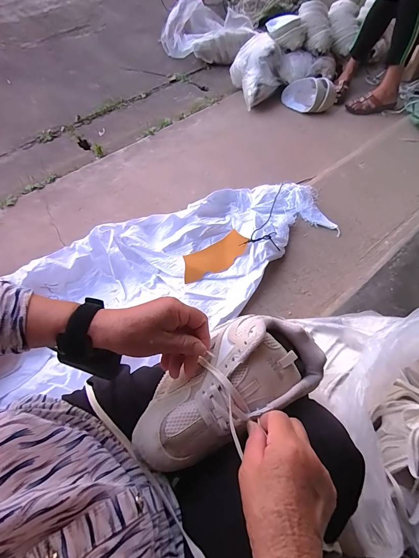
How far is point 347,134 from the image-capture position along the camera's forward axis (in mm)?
1377

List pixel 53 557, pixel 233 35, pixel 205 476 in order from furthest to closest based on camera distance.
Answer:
pixel 233 35
pixel 205 476
pixel 53 557

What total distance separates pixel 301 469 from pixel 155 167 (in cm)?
127.4

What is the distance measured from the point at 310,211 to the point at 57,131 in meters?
1.430

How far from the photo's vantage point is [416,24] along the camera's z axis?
115.6cm

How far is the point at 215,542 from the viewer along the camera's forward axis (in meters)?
0.330

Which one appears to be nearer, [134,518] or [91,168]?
[134,518]

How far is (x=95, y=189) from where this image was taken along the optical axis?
1251 millimetres

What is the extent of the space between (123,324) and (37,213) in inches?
43.87

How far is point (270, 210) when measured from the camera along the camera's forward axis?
3.454 feet

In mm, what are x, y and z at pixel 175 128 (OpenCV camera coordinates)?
(-180, -806, 1478)

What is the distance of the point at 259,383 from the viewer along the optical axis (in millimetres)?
344

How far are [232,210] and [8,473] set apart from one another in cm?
100.2

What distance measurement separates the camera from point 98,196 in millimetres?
1226

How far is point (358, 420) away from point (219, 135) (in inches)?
55.49

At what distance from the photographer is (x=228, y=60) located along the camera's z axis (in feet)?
6.261

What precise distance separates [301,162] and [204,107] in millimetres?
685

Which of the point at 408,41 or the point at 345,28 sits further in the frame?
the point at 345,28

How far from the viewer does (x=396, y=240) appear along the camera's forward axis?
0.994 metres

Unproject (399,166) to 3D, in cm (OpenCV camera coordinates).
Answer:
(78.5, -47.0, 118.2)

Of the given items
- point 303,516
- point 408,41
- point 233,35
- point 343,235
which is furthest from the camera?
point 233,35

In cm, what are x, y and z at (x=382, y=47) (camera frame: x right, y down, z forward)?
(104.1, -139.9, 166.1)

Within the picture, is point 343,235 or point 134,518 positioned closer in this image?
point 134,518
